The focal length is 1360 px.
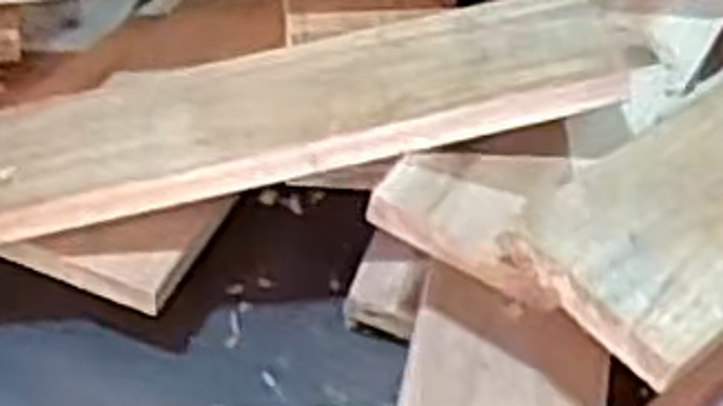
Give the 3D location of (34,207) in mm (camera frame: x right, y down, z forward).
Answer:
(-123, 1, 526)

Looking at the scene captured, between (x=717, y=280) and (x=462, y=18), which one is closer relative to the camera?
(x=717, y=280)

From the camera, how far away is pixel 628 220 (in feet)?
1.562

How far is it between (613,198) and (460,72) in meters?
0.086

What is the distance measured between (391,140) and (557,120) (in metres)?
0.064

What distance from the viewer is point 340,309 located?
581mm

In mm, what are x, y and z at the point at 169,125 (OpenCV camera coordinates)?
(-75, -31, 543)

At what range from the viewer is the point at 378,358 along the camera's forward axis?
0.574m

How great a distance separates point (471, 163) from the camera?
0.521 m

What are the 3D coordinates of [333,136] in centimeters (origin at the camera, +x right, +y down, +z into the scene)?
(-1.0, -2.5, 51.6)

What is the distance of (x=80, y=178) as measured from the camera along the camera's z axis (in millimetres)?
526

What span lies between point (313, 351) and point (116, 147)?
11.8cm

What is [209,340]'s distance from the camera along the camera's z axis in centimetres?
57.7

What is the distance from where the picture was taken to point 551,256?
1.517 feet

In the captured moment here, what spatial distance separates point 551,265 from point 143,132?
0.177m

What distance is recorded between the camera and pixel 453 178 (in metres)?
0.507

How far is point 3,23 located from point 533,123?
0.229m

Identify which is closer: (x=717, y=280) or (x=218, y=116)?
(x=717, y=280)

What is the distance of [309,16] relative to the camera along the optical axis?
23.88 inches

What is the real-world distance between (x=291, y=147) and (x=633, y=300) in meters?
0.144
